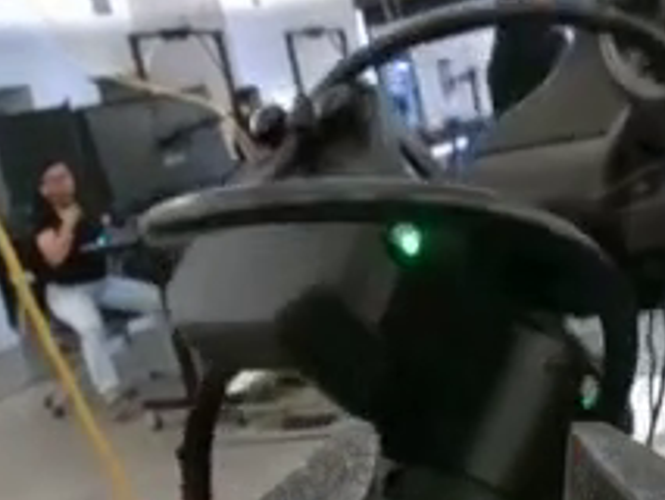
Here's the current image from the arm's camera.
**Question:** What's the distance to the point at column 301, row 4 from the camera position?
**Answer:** 562.3 centimetres.

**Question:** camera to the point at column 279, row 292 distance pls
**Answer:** 25.8 centimetres.

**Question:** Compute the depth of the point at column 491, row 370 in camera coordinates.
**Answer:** 27.4 centimetres.

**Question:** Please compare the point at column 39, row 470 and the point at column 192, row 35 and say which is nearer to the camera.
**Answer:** The point at column 39, row 470.

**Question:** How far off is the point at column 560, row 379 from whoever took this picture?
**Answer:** 28.1 centimetres.

